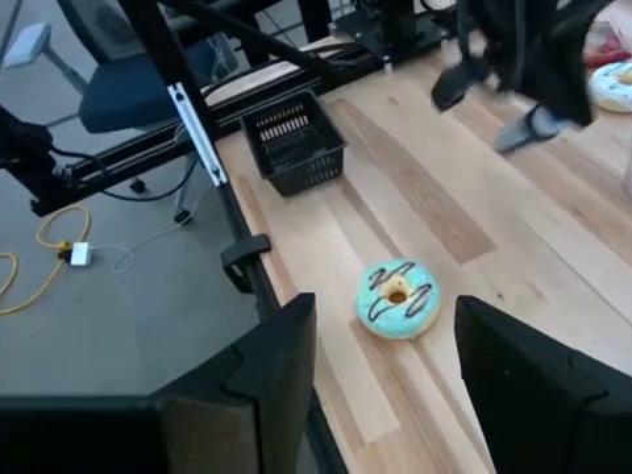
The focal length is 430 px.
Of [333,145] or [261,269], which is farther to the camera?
[333,145]

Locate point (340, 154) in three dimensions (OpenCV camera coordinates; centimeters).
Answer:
(3.2, -10.4, 53.9)

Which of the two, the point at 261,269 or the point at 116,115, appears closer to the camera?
the point at 261,269

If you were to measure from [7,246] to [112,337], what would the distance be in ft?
3.267

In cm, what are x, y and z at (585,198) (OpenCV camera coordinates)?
(29.8, -4.3, 44.9)

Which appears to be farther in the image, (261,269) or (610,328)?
(261,269)

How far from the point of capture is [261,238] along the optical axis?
52.5 cm

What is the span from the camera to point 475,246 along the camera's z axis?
447 mm

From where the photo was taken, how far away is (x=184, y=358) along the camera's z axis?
5.102 feet

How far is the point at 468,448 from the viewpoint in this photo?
32.8 cm

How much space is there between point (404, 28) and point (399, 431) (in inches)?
24.17

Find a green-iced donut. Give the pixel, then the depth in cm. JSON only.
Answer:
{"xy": [395, 296], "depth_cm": 40.9}

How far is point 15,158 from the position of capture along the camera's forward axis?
617 mm

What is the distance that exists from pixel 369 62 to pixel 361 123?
0.140 m

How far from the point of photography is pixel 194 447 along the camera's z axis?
42 millimetres

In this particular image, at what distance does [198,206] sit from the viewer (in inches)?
81.84

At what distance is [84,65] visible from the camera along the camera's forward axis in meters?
2.731
